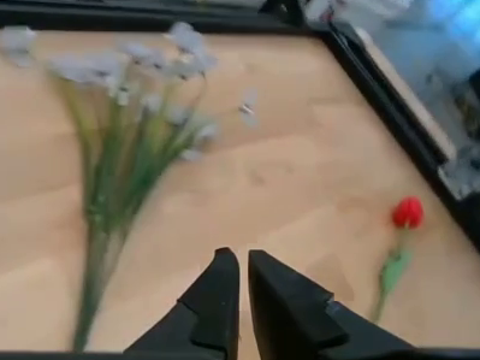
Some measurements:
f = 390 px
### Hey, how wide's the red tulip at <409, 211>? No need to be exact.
4cm

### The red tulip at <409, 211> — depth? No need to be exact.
47cm

